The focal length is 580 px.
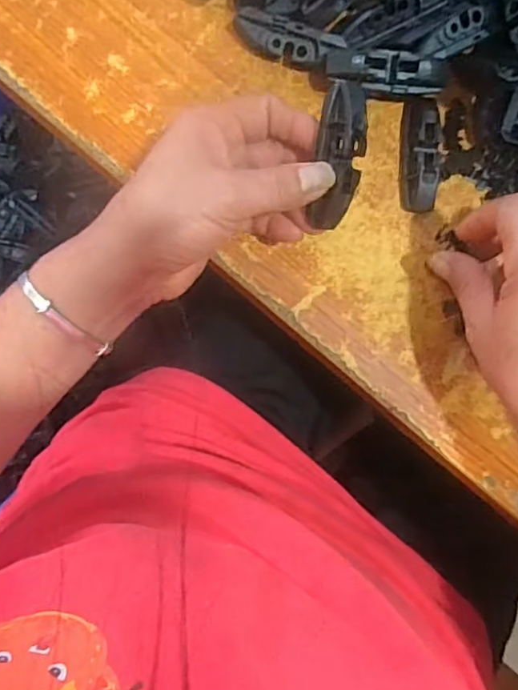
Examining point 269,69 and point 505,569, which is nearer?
point 269,69

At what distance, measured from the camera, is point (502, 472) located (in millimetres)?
374

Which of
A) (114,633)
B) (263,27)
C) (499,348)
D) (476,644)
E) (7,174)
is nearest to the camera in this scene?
(114,633)

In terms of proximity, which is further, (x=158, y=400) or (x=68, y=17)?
(x=158, y=400)

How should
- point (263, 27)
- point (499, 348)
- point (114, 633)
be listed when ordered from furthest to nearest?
1. point (263, 27)
2. point (499, 348)
3. point (114, 633)

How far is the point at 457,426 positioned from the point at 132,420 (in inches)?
9.02

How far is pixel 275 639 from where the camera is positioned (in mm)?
230

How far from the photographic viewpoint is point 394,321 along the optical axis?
0.373 meters

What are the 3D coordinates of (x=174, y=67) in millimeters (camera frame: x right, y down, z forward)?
(-53, -173, 368)

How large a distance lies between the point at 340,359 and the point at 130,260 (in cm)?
15.1

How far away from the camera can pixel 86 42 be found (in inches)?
14.32

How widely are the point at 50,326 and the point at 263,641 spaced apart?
17.4 cm

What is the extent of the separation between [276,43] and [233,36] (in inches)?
1.26

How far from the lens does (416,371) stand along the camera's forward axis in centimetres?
37.2

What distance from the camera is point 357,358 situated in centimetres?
36.8

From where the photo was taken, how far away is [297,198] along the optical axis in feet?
0.985

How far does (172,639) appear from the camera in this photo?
0.208 m

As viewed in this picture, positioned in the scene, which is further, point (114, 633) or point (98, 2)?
point (98, 2)

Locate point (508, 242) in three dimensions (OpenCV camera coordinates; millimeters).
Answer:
(126, -52, 297)

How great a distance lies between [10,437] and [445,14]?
0.361 meters

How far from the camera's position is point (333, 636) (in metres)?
0.246

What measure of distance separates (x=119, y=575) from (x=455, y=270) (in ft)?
0.786

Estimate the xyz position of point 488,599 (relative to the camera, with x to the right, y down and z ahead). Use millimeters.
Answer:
(187, 207, 468)
